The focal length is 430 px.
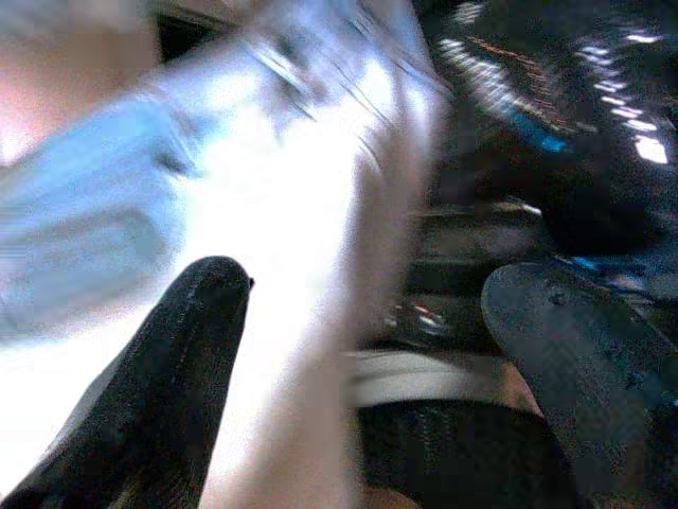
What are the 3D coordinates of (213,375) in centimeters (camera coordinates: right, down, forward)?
(-2.3, 2.3, 7.9)

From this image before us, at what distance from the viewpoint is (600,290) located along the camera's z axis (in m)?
0.076

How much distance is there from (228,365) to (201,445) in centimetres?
2.0

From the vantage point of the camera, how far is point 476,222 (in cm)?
46.9

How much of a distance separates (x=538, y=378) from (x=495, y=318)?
1.7 cm

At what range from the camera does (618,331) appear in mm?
66

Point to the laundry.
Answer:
(265, 202)

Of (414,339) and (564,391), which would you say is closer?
(564,391)

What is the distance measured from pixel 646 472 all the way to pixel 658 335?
2.0 cm

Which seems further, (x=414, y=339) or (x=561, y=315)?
(x=414, y=339)

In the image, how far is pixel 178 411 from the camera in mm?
64

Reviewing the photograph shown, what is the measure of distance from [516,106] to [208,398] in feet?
1.426

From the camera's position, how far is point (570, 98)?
1.311 feet

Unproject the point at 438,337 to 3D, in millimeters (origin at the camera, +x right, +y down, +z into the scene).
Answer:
(115, 103, 501)

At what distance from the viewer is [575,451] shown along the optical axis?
7.5cm

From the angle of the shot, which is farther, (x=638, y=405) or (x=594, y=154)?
(x=594, y=154)

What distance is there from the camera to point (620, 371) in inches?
2.49

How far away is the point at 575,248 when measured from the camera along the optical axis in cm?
41.4
